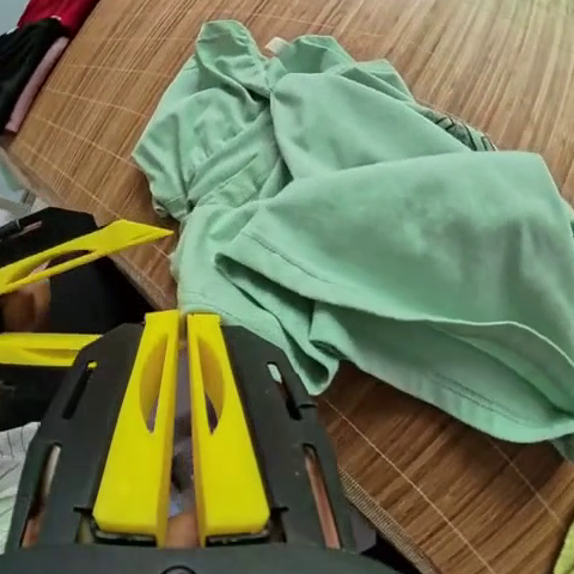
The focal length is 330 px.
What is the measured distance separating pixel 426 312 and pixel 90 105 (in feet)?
1.886

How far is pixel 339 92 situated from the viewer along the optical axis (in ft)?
0.867

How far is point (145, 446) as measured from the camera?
0.208 feet

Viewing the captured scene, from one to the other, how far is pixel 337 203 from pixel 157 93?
33.9cm

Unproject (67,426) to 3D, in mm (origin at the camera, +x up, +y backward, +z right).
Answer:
(-32, -61, -50)

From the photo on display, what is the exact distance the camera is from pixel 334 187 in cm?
21.5

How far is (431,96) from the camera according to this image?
0.283 m

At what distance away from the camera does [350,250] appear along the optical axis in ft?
0.714

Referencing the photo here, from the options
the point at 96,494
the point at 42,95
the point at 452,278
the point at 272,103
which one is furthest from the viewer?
the point at 42,95

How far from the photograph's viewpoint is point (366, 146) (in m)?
0.245

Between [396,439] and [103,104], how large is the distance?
588 mm

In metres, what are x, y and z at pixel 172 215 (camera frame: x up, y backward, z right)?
(0.078, -0.336, -0.117)

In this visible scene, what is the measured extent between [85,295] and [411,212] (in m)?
0.387

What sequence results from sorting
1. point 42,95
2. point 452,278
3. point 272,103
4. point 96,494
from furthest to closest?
point 42,95 > point 272,103 > point 452,278 > point 96,494

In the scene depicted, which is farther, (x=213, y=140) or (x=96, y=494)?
(x=213, y=140)

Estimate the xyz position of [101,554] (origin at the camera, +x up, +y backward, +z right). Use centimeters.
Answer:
(-4.3, -3.6, -2.7)

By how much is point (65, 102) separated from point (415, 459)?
75.8 centimetres

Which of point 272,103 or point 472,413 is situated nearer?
point 472,413

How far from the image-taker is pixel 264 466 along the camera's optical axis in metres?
0.066

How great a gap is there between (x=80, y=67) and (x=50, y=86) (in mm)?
114

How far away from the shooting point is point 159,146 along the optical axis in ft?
1.081

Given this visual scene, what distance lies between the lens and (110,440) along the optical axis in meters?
0.062

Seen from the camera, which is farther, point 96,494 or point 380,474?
point 380,474
